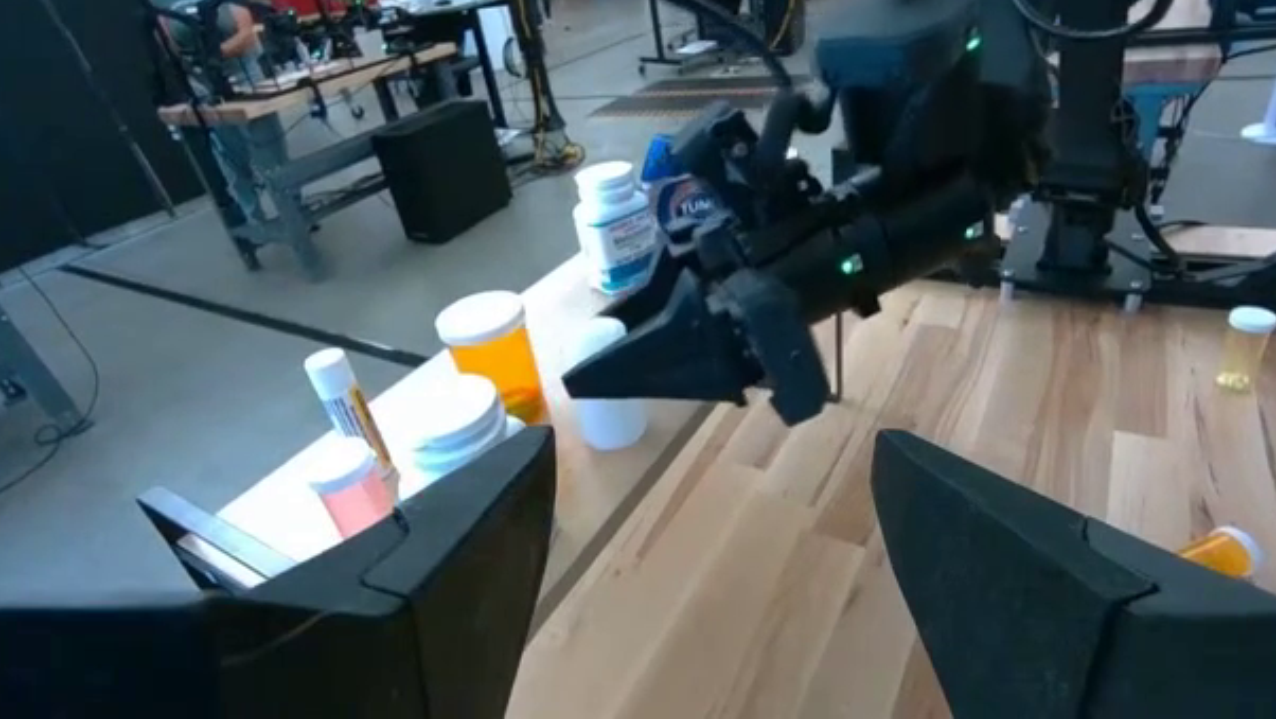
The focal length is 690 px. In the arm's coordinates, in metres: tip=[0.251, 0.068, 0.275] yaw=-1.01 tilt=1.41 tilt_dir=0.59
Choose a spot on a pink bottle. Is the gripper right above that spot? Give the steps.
Pink bottle: at (344, 471)
Going straight down, the gripper lands: below the picture
Offset right in the picture ≈ -0.150 m
Offset up in the picture ≈ 0.121 m
Picture right, in the arm's axes = (cos(yaw), sin(yaw)) = (cos(-1.01), sin(-1.01)) = (0.532, -0.847)
Picture up, in the arm's axes = (-sin(yaw), cos(yaw)) = (0.847, 0.532)
Move = offset right · picture right + offset up · picture up = -0.150 · (0.532, -0.847) + 0.121 · (0.847, 0.532) = (0.023, 0.191) m
Goal = tip + move = (0.251, 0.068) + (0.023, 0.191) = (0.274, 0.259) m
Length of the move = √(0.023² + 0.191²) = 0.192 m
Lined up (within 0.02 m)? 0.192 ≥ 0.02, so no
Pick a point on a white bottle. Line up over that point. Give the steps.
White bottle: at (611, 213)
Going straight down, the gripper lands: below the picture
Offset right in the picture ≈ -0.060 m
Offset up in the picture ≈ 0.365 m
Picture right, in the arm's axes = (cos(yaw), sin(yaw)) = (cos(-1.01), sin(-1.01)) = (0.532, -0.847)
Picture up, in the arm's axes = (-sin(yaw), cos(yaw)) = (0.847, 0.532)
Move = offset right · picture right + offset up · picture up = -0.060 · (0.532, -0.847) + 0.365 · (0.847, 0.532) = (0.277, 0.245) m
Goal = tip + move = (0.251, 0.068) + (0.277, 0.245) = (0.528, 0.313) m
Length of the move = √(0.277² + 0.245²) = 0.370 m
Lined up before moving (within 0.02 m)? 0.370 ≥ 0.02, so no
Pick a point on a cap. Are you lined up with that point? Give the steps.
Cap: at (480, 317)
Going straight down, the gripper lands: below the picture
Offset right in the picture ≈ -0.118 m
Offset up in the picture ≈ 0.223 m
Picture right, in the arm's axes = (cos(yaw), sin(yaw)) = (cos(-1.01), sin(-1.01)) = (0.532, -0.847)
Picture up, in the arm's axes = (-sin(yaw), cos(yaw)) = (0.847, 0.532)
Move = offset right · picture right + offset up · picture up = -0.118 · (0.532, -0.847) + 0.223 · (0.847, 0.532) = (0.126, 0.219) m
Goal = tip + move = (0.251, 0.068) + (0.126, 0.219) = (0.377, 0.287) m
Length of the move = √(0.126² + 0.219²) = 0.253 m
Lined up (within 0.02 m)? 0.253 ≥ 0.02, so no
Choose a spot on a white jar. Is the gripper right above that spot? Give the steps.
White jar: at (465, 425)
Going straight down, the gripper lands: below the picture
Offset right in the picture ≈ -0.091 m
Offset up in the picture ≈ 0.109 m
Picture right, in the arm's axes = (cos(yaw), sin(yaw)) = (cos(-1.01), sin(-1.01)) = (0.532, -0.847)
Picture up, in the arm's axes = (-sin(yaw), cos(yaw)) = (0.847, 0.532)
Move = offset right · picture right + offset up · picture up = -0.091 · (0.532, -0.847) + 0.109 · (0.847, 0.532) = (0.044, 0.135) m
Goal = tip + move = (0.251, 0.068) + (0.044, 0.135) = (0.295, 0.203) m
Length of the move = √(0.044² + 0.135²) = 0.142 m
Lined up (within 0.02 m)? 0.142 ≥ 0.02, so no
